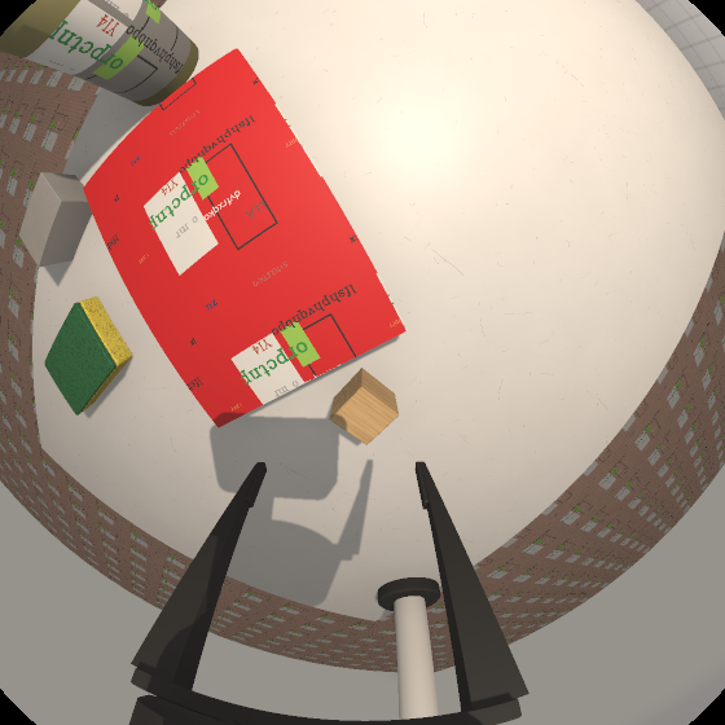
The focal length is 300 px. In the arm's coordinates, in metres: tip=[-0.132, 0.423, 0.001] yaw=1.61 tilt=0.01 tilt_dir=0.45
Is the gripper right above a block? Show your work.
Block: pixel (364, 407)
Where the gripper would land: (348, 379)
Gap right in the picture ~ 0.011 m
Gap up in the picture ~ -0.005 m
Picture right, in the arm's axes = (cos(yaw), sin(yaw)) = (cos(1.61), sin(1.61)) = (-0.039, 0.999)
Picture up, in the arm's axes = (-sin(yaw), cos(yaw)) = (-0.999, -0.039)
Move = gap right * picture right + gap up * picture up = 0.011 * (-0.039, 0.999) + (-0.005) * (-0.999, -0.039) = (0.005, 0.011) m
Target = tip + move = (-0.132, 0.423) + (0.005, 0.011) = (-0.127, 0.434) m
Length of the move = sqrt(0.005**2 + 0.011**2) = 0.012 m
Lined up (within 0.02 m)? 0.012 < 0.02, so yes
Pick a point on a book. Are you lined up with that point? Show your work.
Book: pixel (236, 245)
Where the gripper would land: (348, 379)
Gap right in the picture ~ -0.065 m
Gap up in the picture ~ 0.102 m
Picture right, in the arm's axes = (cos(yaw), sin(yaw)) = (cos(1.61), sin(1.61)) = (-0.039, 0.999)
Picture up, in the arm's axes = (-sin(yaw), cos(yaw)) = (-0.999, -0.039)
Move = gap right * picture right + gap up * picture up = -0.065 * (-0.039, 0.999) + 0.102 * (-0.999, -0.039) = (-0.099, -0.069) m
Target = tip + move = (-0.132, 0.423) + (-0.099, -0.069) = (-0.231, 0.354) m
Length of the move = sqrt((-0.099)**2 + (-0.069)**2) = 0.121 m
Lined up (within 0.02 m)? 0.121 >= 0.02, so no
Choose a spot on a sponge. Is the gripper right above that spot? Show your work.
Sponge: pixel (86, 354)
Where the gripper would land: (348, 379)
Gap right in the picture ~ -0.227 m
Gap up in the picture ~ 0.040 m
Picture right, in the arm's axes = (cos(yaw), sin(yaw)) = (cos(1.61), sin(1.61)) = (-0.039, 0.999)
Picture up, in the arm's axes = (-sin(yaw), cos(yaw)) = (-0.999, -0.039)
Move = gap right * picture right + gap up * picture up = -0.227 * (-0.039, 0.999) + 0.040 * (-0.999, -0.039) = (-0.031, -0.228) m
Target = tip + move = (-0.132, 0.423) + (-0.031, -0.228) = (-0.163, 0.195) m
Length of the move = sqrt((-0.031)**2 + (-0.228)**2) = 0.230 m
Lined up (within 0.02 m)? 0.230 >= 0.02, so no
